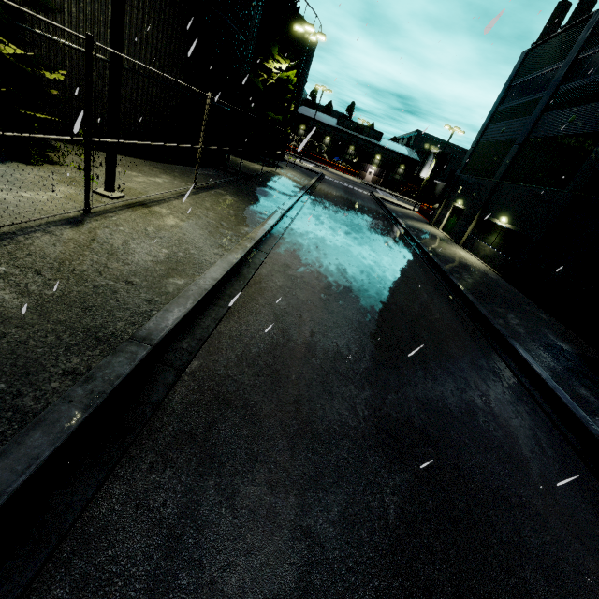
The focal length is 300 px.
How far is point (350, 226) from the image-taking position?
15891mm

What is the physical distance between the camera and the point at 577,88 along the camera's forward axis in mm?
17312

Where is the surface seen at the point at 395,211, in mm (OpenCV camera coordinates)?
(10771, -9930, 33625)

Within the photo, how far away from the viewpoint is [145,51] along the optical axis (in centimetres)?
1070

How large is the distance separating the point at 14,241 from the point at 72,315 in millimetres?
1835

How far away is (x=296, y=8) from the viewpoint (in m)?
22.6

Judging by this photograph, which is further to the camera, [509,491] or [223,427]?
[509,491]

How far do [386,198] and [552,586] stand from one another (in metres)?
40.4

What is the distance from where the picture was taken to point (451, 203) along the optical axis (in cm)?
2847

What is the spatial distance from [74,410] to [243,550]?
6.22 feet

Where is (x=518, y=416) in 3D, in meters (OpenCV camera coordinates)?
(4.11, 2.18, 5.61)

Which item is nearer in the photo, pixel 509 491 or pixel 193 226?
pixel 509 491

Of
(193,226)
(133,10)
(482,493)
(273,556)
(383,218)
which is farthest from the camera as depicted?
(383,218)

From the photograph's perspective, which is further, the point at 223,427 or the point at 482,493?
the point at 482,493

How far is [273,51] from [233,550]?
29.4 m

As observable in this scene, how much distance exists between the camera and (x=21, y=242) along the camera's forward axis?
191 inches

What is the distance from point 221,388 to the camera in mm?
3799

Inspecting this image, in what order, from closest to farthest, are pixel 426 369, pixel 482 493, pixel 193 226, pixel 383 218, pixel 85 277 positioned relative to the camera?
pixel 482 493, pixel 85 277, pixel 426 369, pixel 193 226, pixel 383 218

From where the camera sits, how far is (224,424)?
133 inches

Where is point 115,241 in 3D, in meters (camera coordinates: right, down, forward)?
(-3.78, -1.18, 6.15)

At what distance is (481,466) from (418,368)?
1965 millimetres

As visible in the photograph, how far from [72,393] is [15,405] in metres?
0.78

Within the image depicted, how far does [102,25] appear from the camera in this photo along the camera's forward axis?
962 cm
